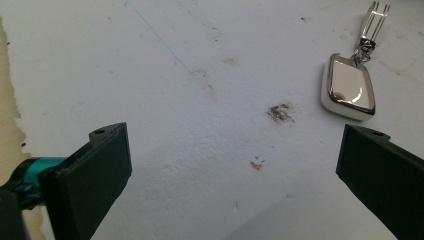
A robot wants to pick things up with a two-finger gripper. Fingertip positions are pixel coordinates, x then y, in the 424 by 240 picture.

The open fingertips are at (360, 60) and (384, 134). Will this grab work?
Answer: No

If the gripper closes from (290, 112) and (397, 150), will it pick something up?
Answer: No

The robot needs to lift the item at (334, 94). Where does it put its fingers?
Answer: [[309, 77], [378, 99]]

